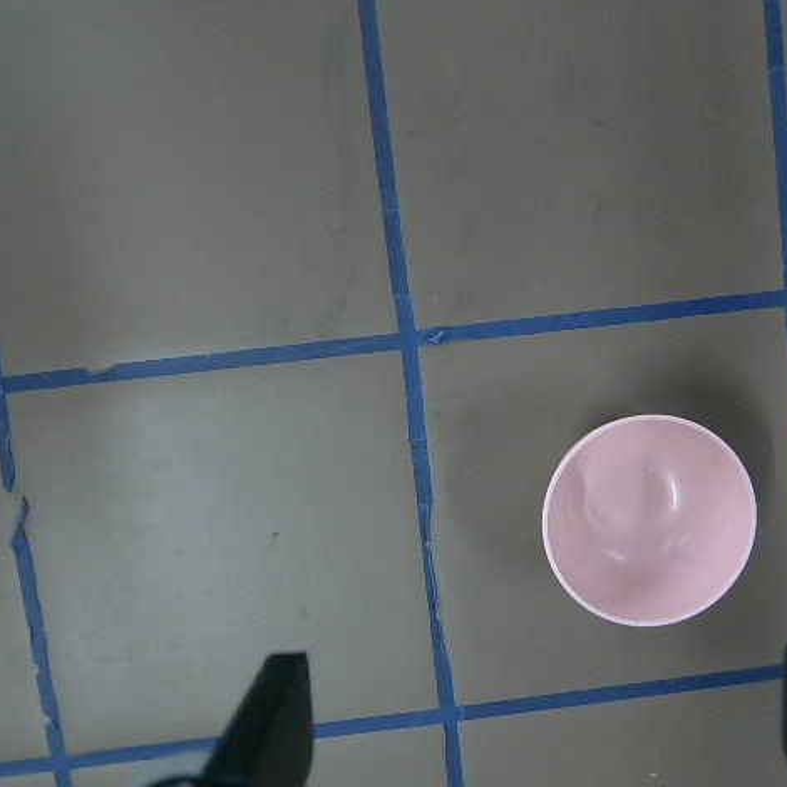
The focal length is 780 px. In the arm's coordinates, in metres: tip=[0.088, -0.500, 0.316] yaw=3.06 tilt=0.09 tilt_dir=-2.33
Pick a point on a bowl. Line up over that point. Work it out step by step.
Bowl: pixel (650, 503)
Where the gripper would land: (480, 465)
Error right in the picture: about 0.104 m
Error up in the picture: about -0.027 m
Picture right, in the arm's axes = (cos(yaw), sin(yaw)) = (cos(3.06), sin(3.06)) = (-0.997, 0.082)
Picture up, in the arm's axes = (-sin(yaw), cos(yaw)) = (-0.082, -0.997)
Move = error right * picture right + error up * picture up = 0.104 * (-0.997, 0.082) + (-0.027) * (-0.082, -0.997) = (-0.101, 0.035) m
Goal = tip + move = (0.088, -0.500) + (-0.101, 0.035) = (-0.013, -0.465) m
Length of the move = sqrt((-0.101)^2 + 0.035^2) = 0.107 m
Already lined up (within 0.02 m)? 0.107 >= 0.02, so no
